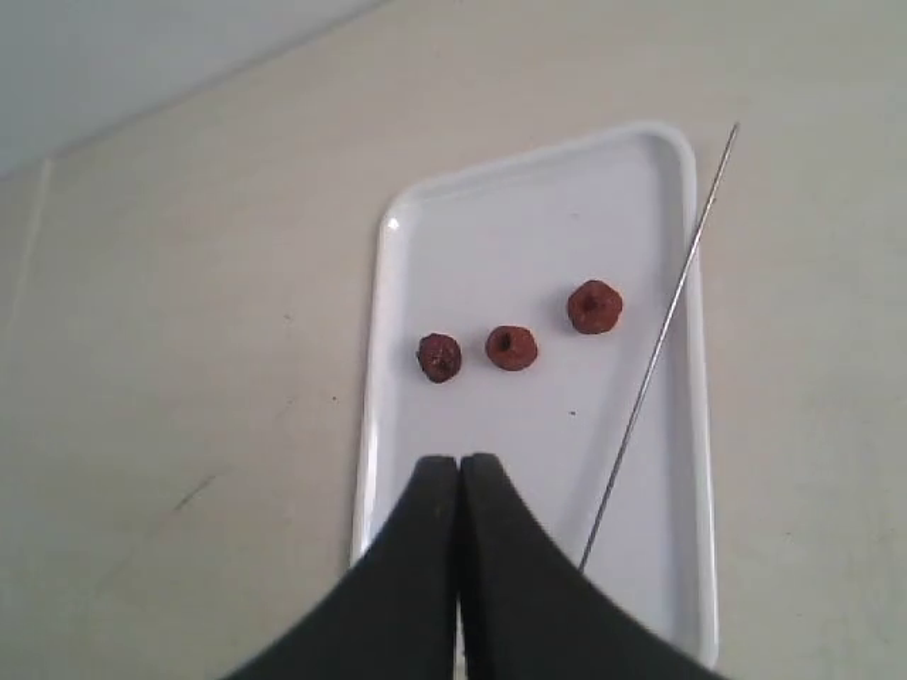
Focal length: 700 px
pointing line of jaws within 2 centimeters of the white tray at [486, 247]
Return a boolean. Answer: false
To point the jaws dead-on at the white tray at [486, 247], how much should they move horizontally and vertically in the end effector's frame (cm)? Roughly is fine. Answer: right 2 centimeters, down 3 centimeters
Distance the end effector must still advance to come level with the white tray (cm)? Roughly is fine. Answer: 28 centimeters
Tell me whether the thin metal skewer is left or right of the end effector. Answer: right
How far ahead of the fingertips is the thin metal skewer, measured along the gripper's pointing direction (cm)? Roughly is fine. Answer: 22 centimeters
